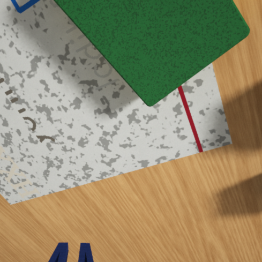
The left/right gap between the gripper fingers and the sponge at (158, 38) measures 4.1 cm right.
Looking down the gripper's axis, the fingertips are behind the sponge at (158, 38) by 7.4 cm.
